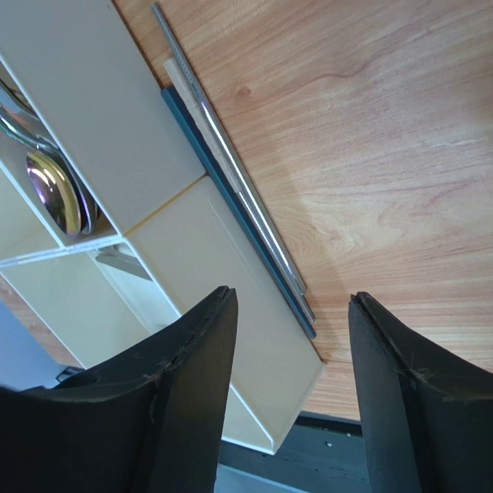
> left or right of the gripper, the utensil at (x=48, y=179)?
Left
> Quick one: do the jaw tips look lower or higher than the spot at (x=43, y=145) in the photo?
Lower
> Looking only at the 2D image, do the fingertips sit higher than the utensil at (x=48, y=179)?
No
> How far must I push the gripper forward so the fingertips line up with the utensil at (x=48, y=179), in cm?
10.2 centimetres
